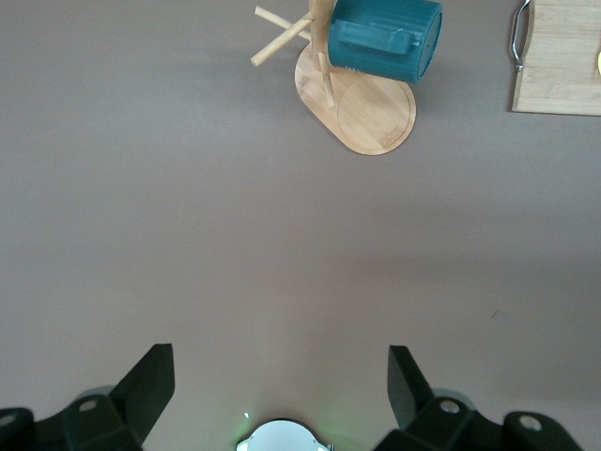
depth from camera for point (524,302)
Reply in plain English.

The camera sees point (524,302) at a depth of 26.0 inches.

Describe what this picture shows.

A teal mug hangs on a wooden stand on a grey surface, with part of a wooden board with a metal handle at the top right and black gripper fingers at the bottom.

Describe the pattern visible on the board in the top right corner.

light wood grain

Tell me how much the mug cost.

The photo doesn't show what the mug cost, so I can't tell.

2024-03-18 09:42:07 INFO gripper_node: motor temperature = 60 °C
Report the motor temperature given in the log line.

The motor temperature is 60 °C.

